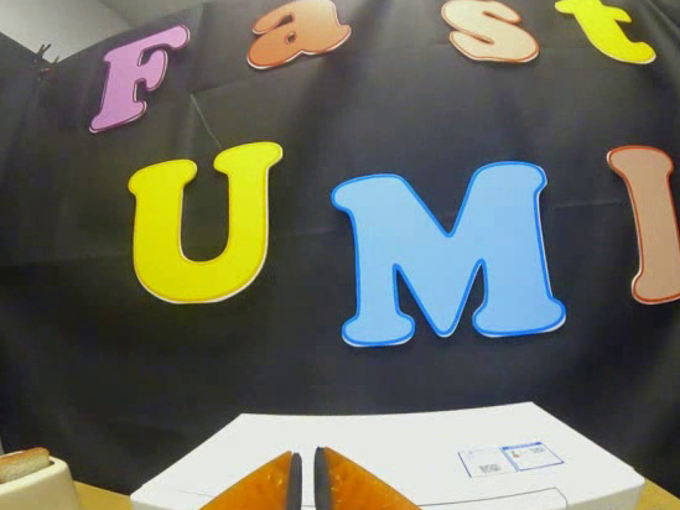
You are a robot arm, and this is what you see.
depth of the white microwave @ (482, 463)	11.8 inches.
the point at (514, 456) camera range	11.9 inches.
the point at (74, 380) camera range	25.2 inches.
camera proximity the point at (201, 21) vs the point at (538, 180)	The point at (538, 180).
the point at (648, 250) camera range	20.3 inches.
more remote of the point at (466, 381) and the point at (122, 265)	The point at (122, 265).
range the white microwave @ (482, 463) to the point at (122, 265)	26.6 inches.
